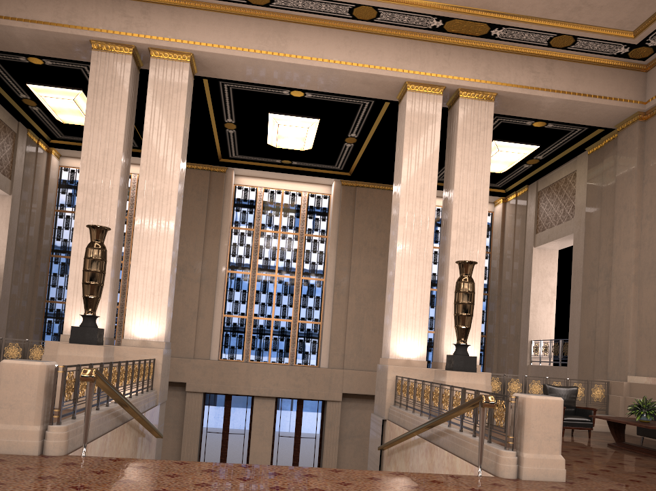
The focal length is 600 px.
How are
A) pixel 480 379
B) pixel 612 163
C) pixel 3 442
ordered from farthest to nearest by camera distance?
1. pixel 612 163
2. pixel 480 379
3. pixel 3 442

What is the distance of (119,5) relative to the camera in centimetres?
1125

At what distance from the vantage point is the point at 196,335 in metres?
17.1

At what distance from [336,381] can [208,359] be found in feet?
12.3

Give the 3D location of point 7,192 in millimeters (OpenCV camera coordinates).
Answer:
(-7906, -1285, 15083)

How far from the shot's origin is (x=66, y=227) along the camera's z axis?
58.4 ft

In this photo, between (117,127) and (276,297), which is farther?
(276,297)

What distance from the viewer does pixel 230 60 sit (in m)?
11.6

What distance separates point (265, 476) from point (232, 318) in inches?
522

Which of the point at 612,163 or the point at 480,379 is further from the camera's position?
the point at 612,163

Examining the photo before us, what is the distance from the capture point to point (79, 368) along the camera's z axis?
5.79 meters

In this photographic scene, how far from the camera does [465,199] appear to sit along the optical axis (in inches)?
457

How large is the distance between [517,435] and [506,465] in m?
0.36

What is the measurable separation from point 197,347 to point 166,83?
824 centimetres

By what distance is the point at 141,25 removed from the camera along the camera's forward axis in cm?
1123

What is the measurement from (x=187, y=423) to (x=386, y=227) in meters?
8.16

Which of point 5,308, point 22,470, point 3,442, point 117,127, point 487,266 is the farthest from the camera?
point 487,266

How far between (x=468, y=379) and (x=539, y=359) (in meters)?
7.71

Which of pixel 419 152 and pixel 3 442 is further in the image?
pixel 419 152

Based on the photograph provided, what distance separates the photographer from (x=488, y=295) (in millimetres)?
18963

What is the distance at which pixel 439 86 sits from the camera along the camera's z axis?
11.9 metres

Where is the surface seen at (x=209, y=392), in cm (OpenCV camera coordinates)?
(-344, 427, 1703)

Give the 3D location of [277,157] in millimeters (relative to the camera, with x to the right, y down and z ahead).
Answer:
(-1414, -2439, 17288)
